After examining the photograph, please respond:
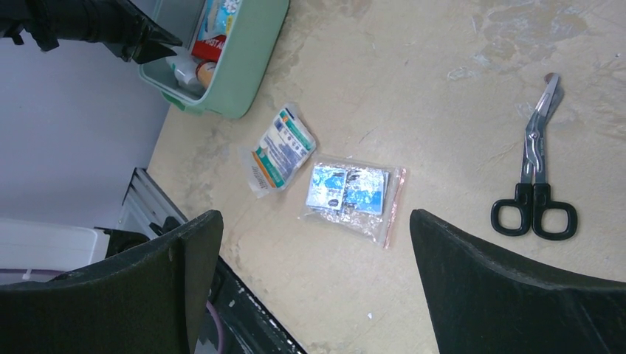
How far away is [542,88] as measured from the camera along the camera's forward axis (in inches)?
11.21

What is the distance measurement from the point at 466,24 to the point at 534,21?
60mm

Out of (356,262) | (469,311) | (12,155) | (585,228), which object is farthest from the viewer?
(12,155)

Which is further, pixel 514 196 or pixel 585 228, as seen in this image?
pixel 514 196

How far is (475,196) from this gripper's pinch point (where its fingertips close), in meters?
0.220

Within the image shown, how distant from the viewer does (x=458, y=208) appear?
316mm

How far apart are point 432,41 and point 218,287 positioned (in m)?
0.459

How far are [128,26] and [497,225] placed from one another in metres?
0.550

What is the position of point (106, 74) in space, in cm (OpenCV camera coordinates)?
(-40.4, -20.6, 60.3)

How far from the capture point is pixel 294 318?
16.52 inches

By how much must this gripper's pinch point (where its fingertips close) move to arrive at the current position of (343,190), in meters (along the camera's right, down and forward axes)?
(0.031, -0.005, 0.230)

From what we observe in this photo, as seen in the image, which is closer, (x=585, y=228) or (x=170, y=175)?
(x=585, y=228)

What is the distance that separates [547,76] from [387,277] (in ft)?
0.806

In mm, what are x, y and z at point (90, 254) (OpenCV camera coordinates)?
(-305, 97, 424)

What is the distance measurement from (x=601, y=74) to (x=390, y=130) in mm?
188

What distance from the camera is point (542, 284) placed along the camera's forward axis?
6.4 centimetres

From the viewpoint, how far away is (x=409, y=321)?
331mm

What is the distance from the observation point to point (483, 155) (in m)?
0.307

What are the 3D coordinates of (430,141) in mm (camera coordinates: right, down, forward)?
(118, -44, 339)

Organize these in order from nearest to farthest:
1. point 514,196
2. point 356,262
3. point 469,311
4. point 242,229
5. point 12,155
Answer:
point 469,311, point 514,196, point 356,262, point 242,229, point 12,155

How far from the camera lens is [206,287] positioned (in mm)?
127

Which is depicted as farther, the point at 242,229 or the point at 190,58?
the point at 190,58

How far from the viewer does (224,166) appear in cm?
54.1

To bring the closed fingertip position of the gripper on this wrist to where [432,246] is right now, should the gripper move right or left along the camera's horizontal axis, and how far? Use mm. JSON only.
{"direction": "right", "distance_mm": 45}

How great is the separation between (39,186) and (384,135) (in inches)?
26.01

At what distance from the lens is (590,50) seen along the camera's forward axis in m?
0.268

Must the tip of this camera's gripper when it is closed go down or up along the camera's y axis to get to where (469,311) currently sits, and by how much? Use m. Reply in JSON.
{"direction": "down", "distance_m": 0.022}
